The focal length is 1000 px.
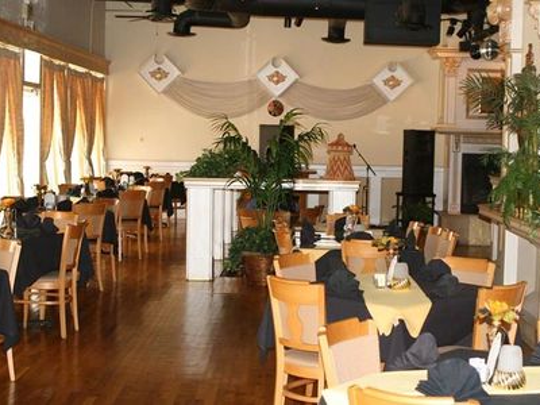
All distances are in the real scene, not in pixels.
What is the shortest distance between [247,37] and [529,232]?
1234 cm

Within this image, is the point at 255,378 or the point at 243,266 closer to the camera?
the point at 255,378

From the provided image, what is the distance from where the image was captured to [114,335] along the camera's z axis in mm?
8007

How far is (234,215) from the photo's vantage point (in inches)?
535

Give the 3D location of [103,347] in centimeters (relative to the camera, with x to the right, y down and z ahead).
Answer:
(-124, 108, 753)

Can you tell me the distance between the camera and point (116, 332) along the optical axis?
8.11 m

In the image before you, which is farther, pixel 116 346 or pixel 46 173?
pixel 46 173

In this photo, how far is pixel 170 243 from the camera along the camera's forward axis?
1471 cm

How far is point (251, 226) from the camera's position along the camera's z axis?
11.3m

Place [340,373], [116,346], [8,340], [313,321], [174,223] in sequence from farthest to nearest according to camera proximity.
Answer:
[174,223], [116,346], [8,340], [313,321], [340,373]

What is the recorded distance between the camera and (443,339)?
5249 millimetres

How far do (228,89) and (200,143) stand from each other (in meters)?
1.17

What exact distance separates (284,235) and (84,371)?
2027mm

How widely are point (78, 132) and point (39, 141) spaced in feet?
6.88

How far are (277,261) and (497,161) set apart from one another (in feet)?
12.4

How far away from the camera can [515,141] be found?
926 cm

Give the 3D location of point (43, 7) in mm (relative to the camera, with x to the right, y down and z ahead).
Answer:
(-3382, -2921, 15140)

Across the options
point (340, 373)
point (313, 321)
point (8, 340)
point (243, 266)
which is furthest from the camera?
point (243, 266)

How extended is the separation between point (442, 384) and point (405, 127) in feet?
53.9

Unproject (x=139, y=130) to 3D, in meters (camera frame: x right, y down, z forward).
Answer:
(-2.49, -1.38, 19.24)

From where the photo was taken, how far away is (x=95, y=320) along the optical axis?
8640mm

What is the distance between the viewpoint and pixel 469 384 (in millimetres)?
2875

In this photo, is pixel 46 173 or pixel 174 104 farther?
pixel 174 104
